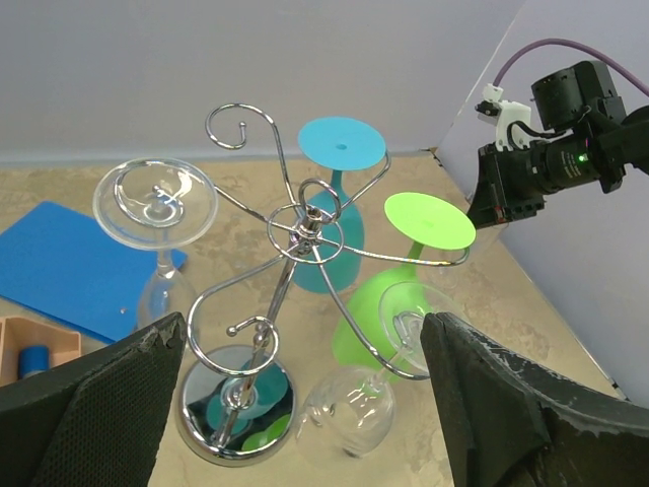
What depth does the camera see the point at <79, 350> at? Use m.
Roughly 0.485m
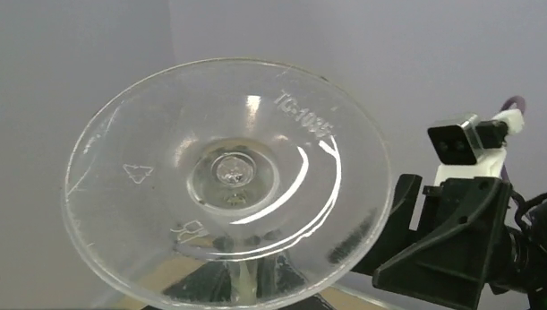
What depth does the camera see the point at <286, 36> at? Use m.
Roughly 0.711m
